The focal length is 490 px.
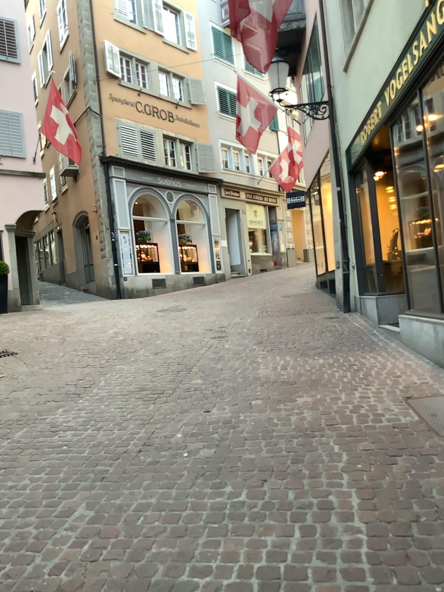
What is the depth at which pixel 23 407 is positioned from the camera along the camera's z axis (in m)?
4.62

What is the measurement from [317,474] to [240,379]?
2.25 metres

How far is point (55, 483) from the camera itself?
118 inches

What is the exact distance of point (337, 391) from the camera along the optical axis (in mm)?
4203

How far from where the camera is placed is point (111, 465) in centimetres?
318

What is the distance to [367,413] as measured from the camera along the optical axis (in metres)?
3.58

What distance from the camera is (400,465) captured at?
274cm

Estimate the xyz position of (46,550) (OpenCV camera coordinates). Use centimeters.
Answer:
(-82, 122, 230)

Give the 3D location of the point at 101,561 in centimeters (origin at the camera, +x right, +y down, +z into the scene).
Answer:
(-53, 121, 217)

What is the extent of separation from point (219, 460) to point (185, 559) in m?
0.96

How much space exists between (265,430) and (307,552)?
1.42 metres

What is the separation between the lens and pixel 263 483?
8.85 feet

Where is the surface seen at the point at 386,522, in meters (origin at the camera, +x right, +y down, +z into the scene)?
(0.75, 1.05, 2.21)

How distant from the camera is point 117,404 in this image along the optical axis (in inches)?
177

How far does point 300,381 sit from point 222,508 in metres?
2.26

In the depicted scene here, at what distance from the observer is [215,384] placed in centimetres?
489
